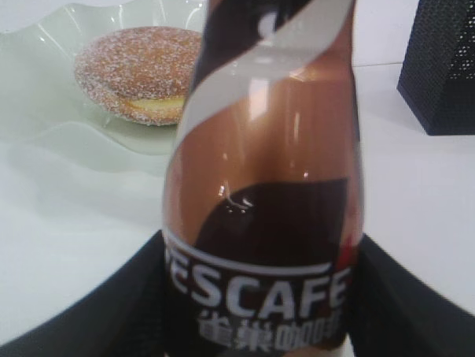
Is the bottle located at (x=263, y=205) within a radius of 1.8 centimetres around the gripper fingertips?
no
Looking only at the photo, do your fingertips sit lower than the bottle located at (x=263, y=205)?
yes
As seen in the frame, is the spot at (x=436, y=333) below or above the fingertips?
below
